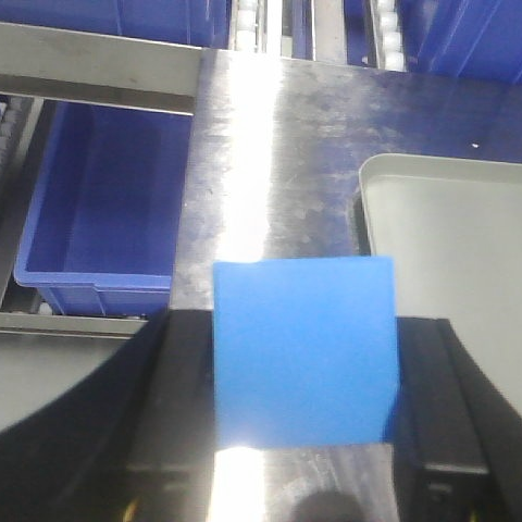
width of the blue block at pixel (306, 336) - 3.4 centimetres
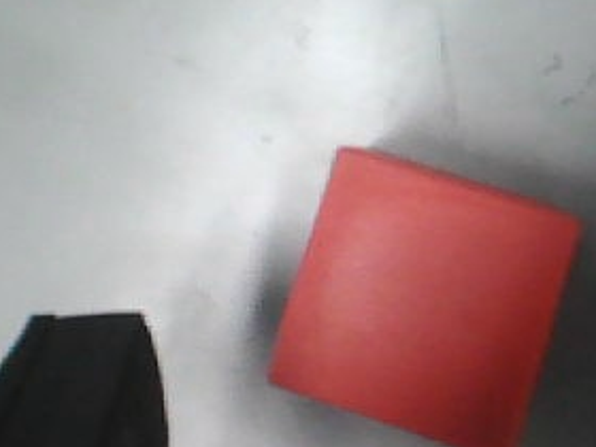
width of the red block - 3.4 centimetres
